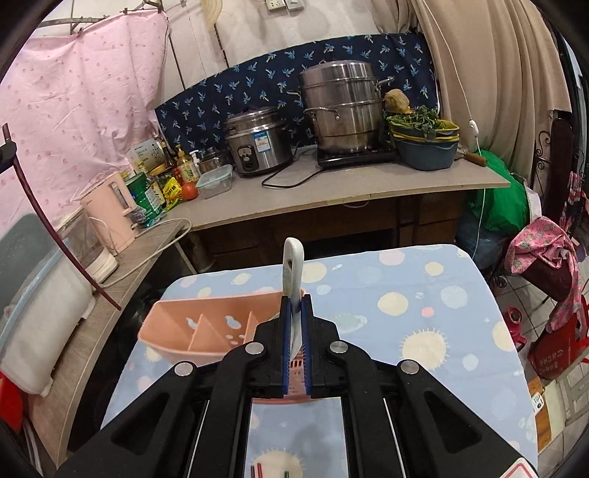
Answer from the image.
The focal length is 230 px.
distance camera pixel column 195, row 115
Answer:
Roughly 38.3 in
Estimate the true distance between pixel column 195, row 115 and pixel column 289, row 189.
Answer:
Roughly 30.6 in
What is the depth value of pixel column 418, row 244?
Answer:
Roughly 30.4 in
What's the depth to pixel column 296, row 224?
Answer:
Roughly 29.0 in
